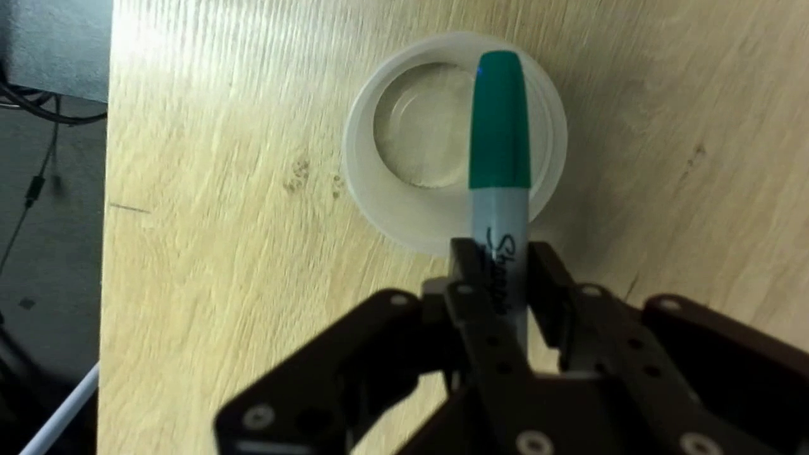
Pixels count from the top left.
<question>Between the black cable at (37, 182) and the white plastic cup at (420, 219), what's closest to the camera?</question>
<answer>The white plastic cup</answer>
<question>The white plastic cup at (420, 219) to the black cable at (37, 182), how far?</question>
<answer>1505 mm</answer>
